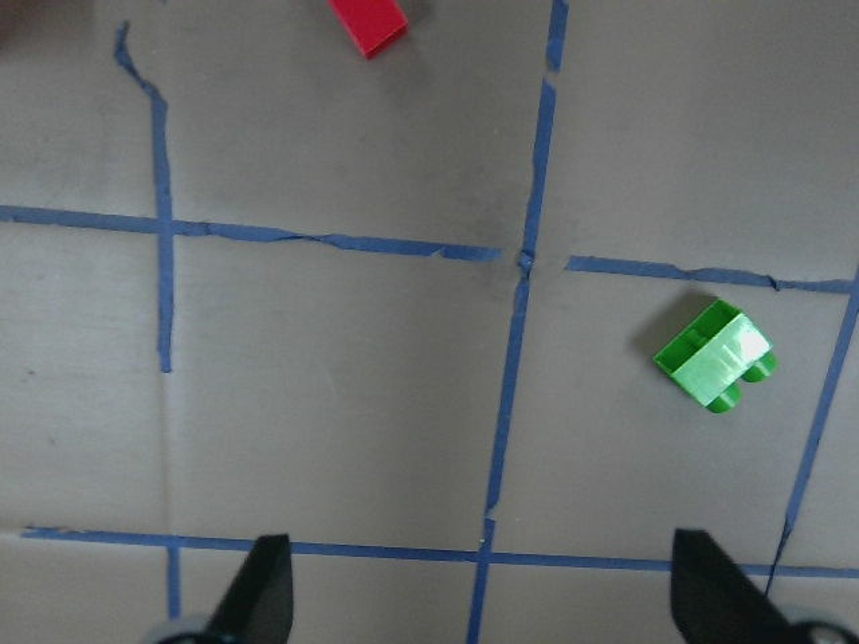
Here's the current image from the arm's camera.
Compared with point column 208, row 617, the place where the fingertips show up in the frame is higher.
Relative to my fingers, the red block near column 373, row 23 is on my left.
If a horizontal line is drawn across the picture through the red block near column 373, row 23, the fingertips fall below it.
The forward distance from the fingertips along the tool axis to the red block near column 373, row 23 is 8.5 inches.
